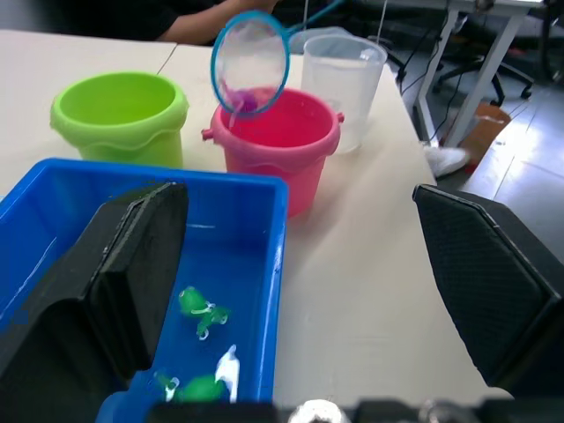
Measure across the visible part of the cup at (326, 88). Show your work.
True span ≈ 8.3 cm
Opposite edges: (302, 81), (372, 101)
Span in the image = √((372 - 302)² + (101 - 81)²) = 73 px
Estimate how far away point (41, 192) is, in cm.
25.3
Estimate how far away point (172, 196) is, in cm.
8.4
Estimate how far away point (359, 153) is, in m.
0.430
